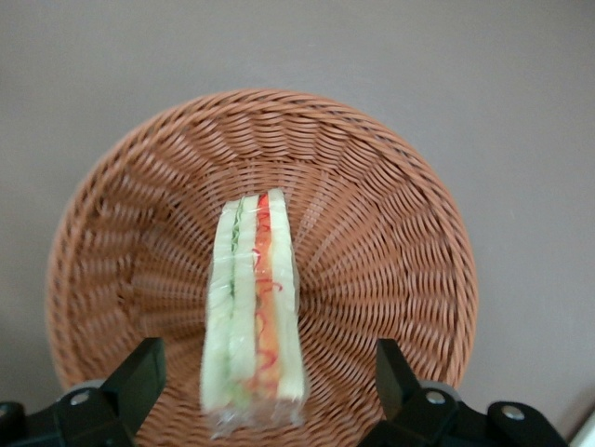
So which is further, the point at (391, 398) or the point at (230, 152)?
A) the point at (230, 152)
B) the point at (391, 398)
A
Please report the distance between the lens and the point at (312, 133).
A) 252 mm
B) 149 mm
A
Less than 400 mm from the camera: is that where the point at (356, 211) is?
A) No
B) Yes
B
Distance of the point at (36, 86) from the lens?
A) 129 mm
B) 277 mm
B
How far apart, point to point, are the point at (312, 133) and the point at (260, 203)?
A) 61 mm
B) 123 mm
A
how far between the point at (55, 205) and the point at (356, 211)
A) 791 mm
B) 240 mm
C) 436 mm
B
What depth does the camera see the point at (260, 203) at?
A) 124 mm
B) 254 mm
B
